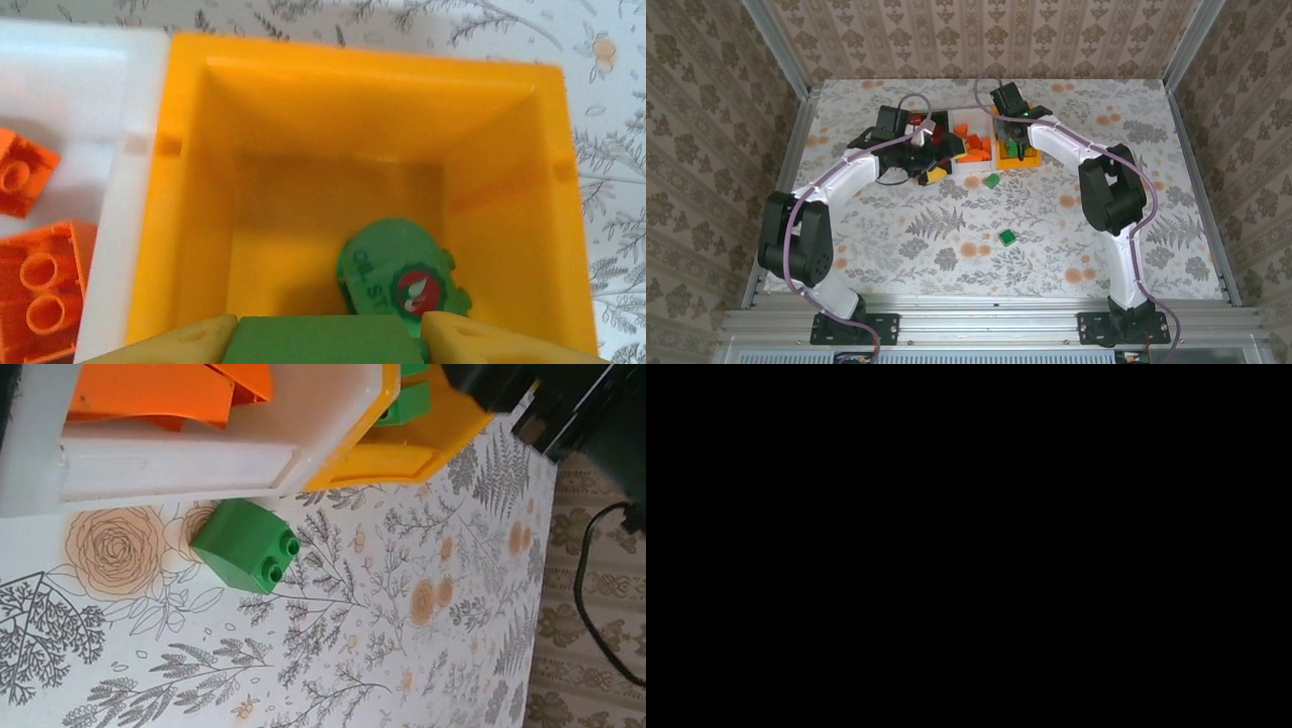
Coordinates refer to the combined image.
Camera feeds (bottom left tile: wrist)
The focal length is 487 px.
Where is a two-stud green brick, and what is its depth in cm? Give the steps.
Location: (245, 547)
Edges: (209, 519), (284, 574)
Size in pixels = √((284 − 209)² + (574 − 519)²) = 93 px
Real size ≈ 4.2 cm
Depth = focal length × real size ÷ size in pixels = 487 × 4.2 ÷ 93 = 22.0 cm
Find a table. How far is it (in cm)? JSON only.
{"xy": [370, 687], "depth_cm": 36.4}
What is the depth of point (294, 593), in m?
0.28
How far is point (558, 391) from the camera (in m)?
0.15
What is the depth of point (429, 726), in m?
0.46
